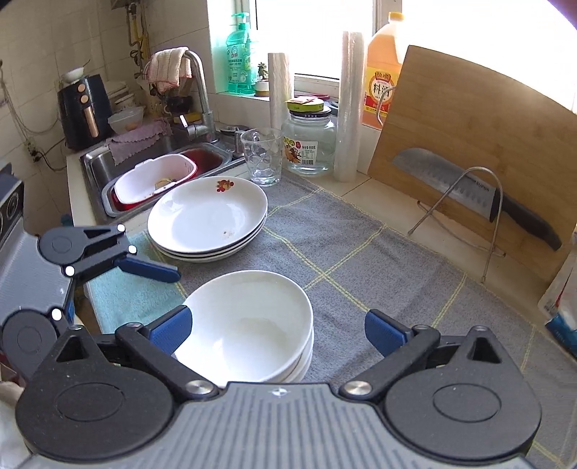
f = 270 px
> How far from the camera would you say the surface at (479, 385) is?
The camera is 1.7 inches from the surface at (479, 385).
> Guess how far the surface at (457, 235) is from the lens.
Estimated at 15.5 inches.
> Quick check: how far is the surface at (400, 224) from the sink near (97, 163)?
The distance is about 39.1 inches.
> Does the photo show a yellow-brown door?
no
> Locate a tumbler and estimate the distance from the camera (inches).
(261, 155), 18.1 inches
